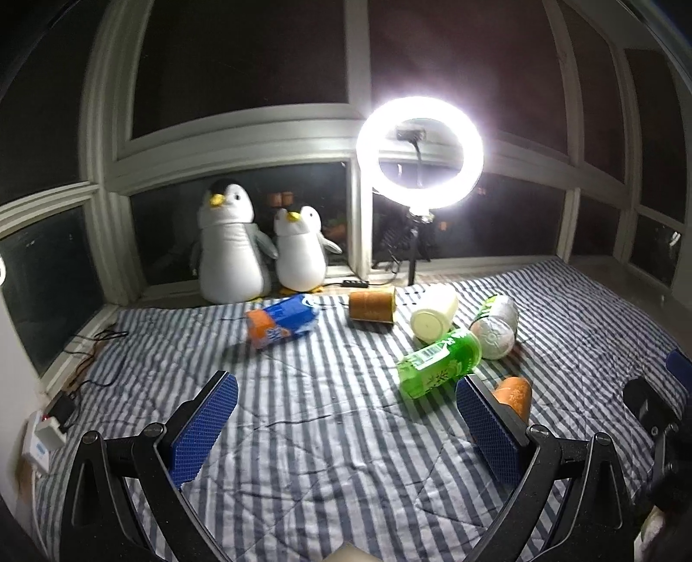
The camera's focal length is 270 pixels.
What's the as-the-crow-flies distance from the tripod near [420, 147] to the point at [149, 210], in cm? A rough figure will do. 76 cm
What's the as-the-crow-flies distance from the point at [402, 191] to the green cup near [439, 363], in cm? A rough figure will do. 41 cm
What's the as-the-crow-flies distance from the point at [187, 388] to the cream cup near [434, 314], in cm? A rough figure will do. 42 cm
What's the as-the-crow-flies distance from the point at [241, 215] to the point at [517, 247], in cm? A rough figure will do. 95 cm
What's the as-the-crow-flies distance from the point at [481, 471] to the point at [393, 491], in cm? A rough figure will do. 11 cm
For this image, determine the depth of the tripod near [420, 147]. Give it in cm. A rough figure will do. 57 cm
